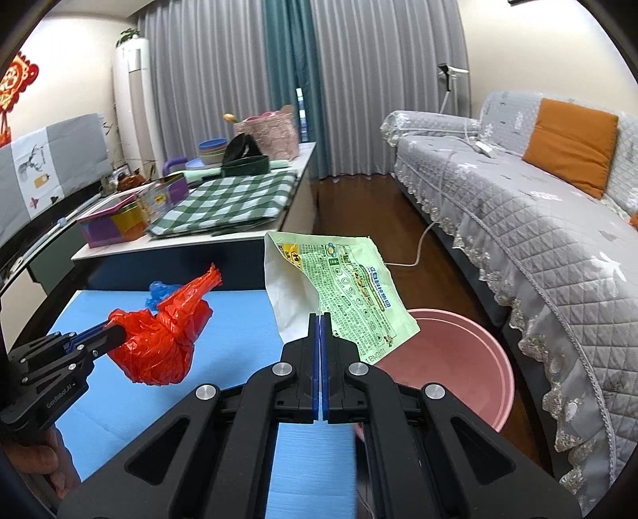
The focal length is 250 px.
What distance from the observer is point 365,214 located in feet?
4.454

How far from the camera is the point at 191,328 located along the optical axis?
0.195 metres

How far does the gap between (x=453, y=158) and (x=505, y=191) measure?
0.378 meters

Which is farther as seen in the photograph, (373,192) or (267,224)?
(373,192)

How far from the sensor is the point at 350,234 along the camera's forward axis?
118.3 centimetres

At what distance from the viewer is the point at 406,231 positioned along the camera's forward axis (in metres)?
1.147

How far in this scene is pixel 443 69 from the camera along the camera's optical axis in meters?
1.324

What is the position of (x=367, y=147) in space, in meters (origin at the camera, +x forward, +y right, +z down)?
(1.947, 0.428, -1.006)

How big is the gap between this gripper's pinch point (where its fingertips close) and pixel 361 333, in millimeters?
25

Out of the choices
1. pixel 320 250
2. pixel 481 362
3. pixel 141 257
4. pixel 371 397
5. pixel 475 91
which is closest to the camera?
pixel 371 397

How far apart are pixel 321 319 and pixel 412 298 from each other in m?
0.728

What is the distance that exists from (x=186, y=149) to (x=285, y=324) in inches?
97.12

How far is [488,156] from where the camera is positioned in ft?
2.749

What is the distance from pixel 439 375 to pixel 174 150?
8.573 ft

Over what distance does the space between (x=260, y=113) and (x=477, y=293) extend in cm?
204.7

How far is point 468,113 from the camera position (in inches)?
62.90

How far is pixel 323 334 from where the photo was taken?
10.3 cm

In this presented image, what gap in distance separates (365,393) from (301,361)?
27 mm

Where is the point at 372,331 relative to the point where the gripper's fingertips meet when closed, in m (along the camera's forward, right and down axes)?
(0.012, 0.031, 0.005)

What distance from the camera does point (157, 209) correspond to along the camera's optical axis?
40.3 cm

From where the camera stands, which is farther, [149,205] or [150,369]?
[149,205]

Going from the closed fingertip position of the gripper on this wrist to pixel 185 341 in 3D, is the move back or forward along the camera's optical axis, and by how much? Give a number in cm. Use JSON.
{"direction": "forward", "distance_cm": 6.5}

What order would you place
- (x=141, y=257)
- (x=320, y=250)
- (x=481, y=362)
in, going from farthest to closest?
(x=141, y=257) > (x=481, y=362) > (x=320, y=250)

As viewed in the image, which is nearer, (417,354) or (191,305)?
(191,305)

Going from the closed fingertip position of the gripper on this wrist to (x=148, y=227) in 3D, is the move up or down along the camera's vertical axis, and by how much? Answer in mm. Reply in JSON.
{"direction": "up", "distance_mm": 101}

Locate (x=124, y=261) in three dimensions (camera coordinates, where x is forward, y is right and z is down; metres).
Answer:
(0.382, -0.395, -0.001)

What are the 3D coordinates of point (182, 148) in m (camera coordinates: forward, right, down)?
(1.922, -1.327, -1.104)
